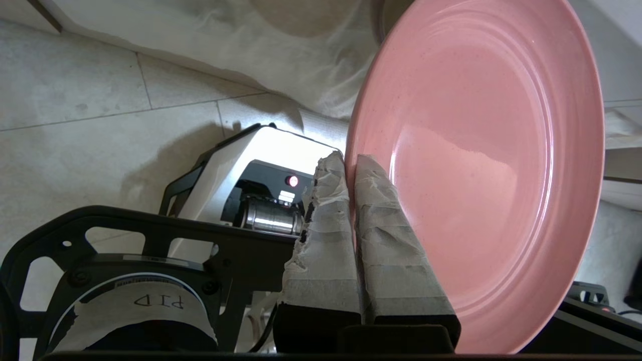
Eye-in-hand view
**Question:** Relative to the camera, is the spot at pixel <346, 107> farther off than the spot at pixel <435, 80>? Return JSON.
**Answer:** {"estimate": true}

**Question:** Please compute the straight-line distance between the spot at pixel <346, 107> and the spot at pixel <227, 111>. Give it in m. Return JSON.
**Answer:** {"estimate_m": 0.412}

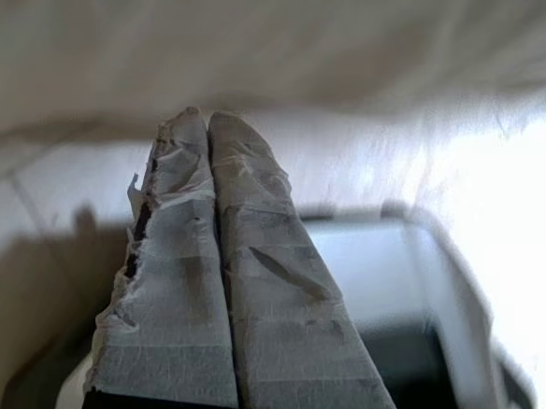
**Question:** Relative to the camera, is the spot at pixel <449, 35> farther off than the spot at pixel <87, 232>? Return JSON.
**Answer:** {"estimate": false}

**Question:** Please compute the straight-line distance between the spot at pixel <449, 35> and the spot at pixel <82, 155>. Give it in m. Return JSON.
**Answer:** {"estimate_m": 0.443}

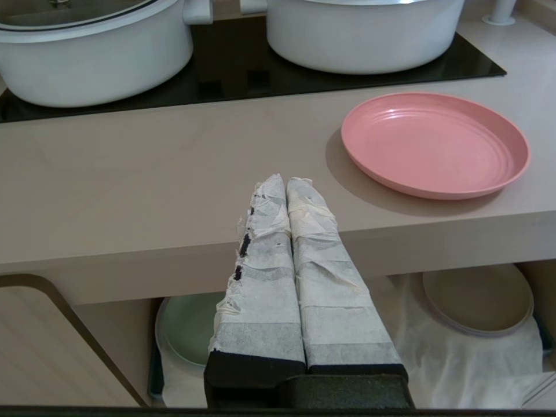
**Question:** Relative to the camera, is the spot at pixel <199, 187> farther off than the spot at pixel <408, 285>? Return JSON.
**Answer:** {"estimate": false}

**Question:** Please compute the straight-line distance between the spot at pixel <190, 203> and the spot at pixel <408, 285>. Give it in m. Return JSON.
**Answer:** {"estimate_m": 0.564}

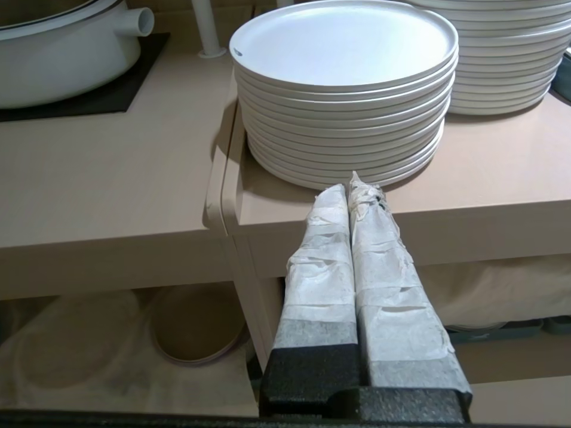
**Question:** Relative to the camera, is the spot at pixel <187, 45> farther off than the spot at pixel <558, 34>? Return JSON.
**Answer:** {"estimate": true}

**Question:** Please compute the straight-line distance between the spot at pixel <491, 332> and the spot at pixel <156, 261>. Give it in m. Return JSON.
**Answer:** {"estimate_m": 0.650}

